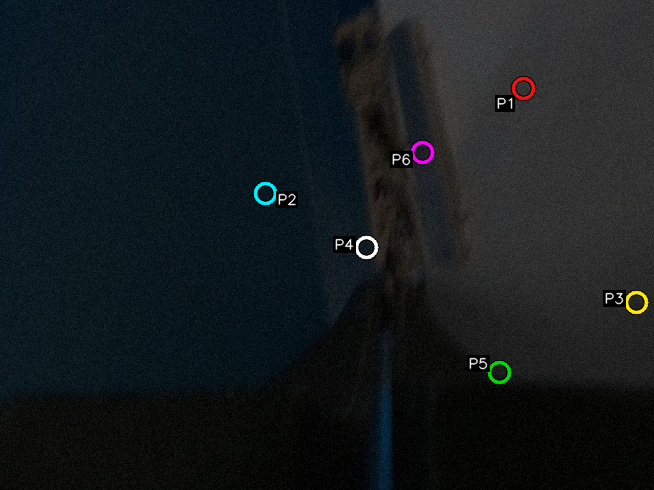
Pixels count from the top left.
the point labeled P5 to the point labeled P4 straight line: 4.8 cm
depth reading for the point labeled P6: 13.4 cm
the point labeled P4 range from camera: 14.7 cm
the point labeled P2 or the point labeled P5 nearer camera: The point labeled P5
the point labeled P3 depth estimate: 10.5 cm
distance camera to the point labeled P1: 12.2 cm
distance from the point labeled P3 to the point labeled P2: 10.0 cm
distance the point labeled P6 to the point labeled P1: 2.9 cm
